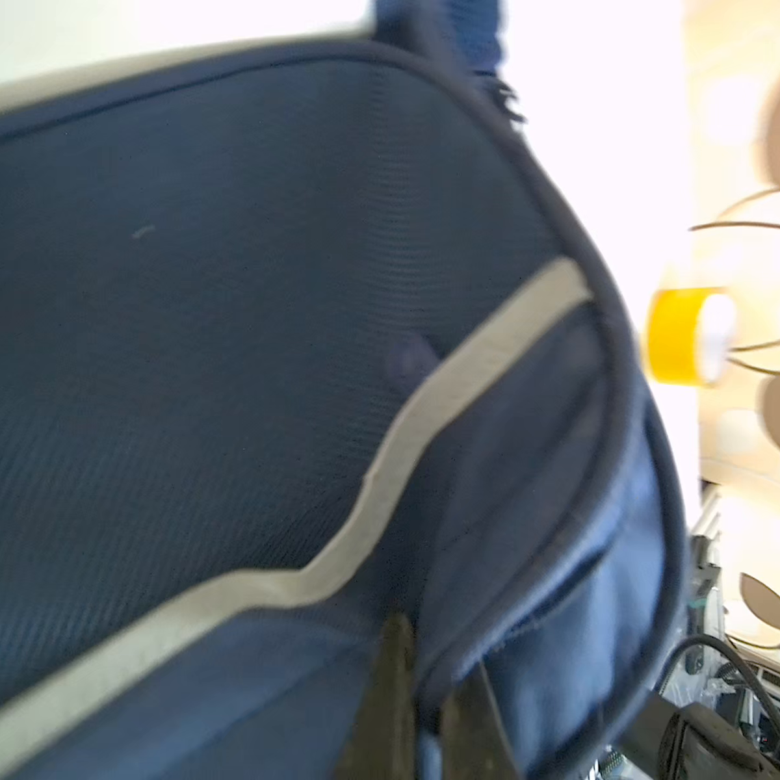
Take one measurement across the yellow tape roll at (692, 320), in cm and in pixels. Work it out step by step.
Physical span ≈ 8.4 cm
Edges: (691, 288), (691, 385)
Span in pixels = 385 - 288 = 97 px
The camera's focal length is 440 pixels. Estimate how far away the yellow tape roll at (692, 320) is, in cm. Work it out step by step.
Depth = focal length * physical span / span in pixels = 440 * 8.4 / 97 = 38.1 cm
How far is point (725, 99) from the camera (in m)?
0.435
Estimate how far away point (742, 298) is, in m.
0.491
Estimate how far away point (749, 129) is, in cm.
43.0
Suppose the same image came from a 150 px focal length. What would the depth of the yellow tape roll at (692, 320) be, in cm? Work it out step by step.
Depth = focal length * physical span / span in pixels = 150 * 8.4 / 97 = 13.0 cm
